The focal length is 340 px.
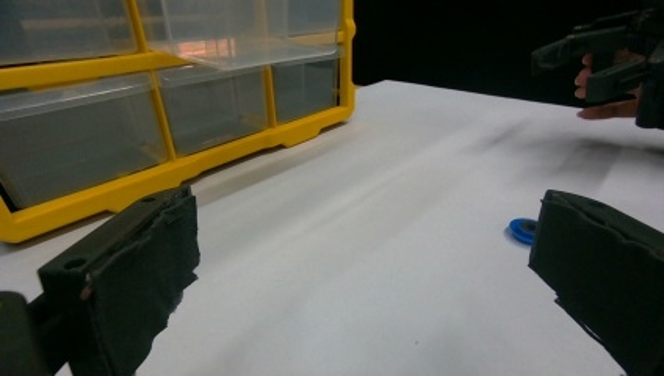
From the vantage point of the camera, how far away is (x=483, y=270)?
0.724ft

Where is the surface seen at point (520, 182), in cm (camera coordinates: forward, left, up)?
(32.2, -18.0, 0.6)

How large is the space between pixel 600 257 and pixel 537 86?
2.026ft

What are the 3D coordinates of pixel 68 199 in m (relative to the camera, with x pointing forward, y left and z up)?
(0.260, 0.203, -0.009)

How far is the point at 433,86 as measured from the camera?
700mm

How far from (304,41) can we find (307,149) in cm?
12.2

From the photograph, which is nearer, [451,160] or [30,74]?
[30,74]

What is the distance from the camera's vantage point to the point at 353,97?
1.547 ft

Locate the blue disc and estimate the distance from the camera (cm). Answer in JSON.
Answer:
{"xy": [523, 229], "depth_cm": 24.6}

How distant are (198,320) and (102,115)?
18.4 centimetres

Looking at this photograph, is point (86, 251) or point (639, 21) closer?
point (86, 251)

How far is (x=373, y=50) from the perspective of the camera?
0.760m

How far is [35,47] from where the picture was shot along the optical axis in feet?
0.740

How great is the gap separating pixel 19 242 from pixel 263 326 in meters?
0.210

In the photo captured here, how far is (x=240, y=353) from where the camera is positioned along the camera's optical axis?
17.0cm

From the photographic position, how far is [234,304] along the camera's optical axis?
198mm

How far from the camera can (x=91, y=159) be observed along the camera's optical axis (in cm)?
26.9

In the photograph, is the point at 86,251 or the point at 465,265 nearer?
the point at 86,251
